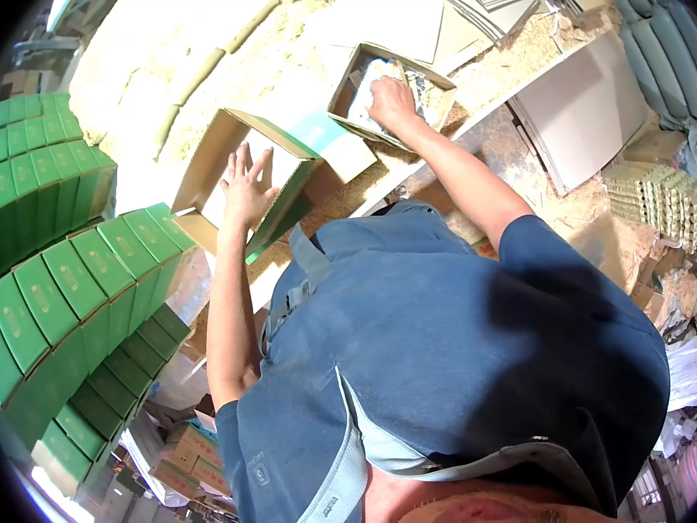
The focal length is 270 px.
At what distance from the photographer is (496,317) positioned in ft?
0.479

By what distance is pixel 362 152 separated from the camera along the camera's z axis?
0.550 m

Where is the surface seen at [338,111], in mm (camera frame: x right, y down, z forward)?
(-26, -320, 507)

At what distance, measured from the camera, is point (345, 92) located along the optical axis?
48.7cm

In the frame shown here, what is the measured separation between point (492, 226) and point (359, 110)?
368mm

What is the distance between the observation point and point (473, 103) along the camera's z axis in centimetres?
51.6

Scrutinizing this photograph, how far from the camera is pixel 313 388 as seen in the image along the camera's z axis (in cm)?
18.4

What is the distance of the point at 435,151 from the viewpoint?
38.1 centimetres

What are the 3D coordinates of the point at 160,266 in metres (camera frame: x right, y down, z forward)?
(-0.445, 0.014, 0.515)

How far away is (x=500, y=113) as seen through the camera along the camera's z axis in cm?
104.4

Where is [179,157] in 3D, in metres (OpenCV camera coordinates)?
(-0.466, -0.279, 0.583)

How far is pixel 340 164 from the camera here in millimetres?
570

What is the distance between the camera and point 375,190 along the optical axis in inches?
26.75

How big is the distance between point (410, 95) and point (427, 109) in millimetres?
100

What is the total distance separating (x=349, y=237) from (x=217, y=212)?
0.339 metres
